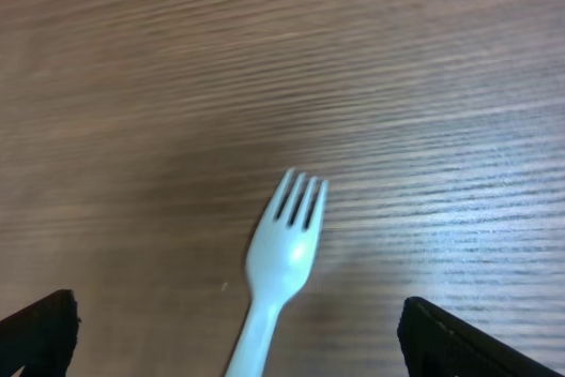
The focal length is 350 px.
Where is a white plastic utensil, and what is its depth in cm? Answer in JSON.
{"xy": [279, 260], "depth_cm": 15.0}
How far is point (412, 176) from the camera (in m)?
0.147
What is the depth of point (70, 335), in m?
0.092
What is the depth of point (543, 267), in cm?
13.3
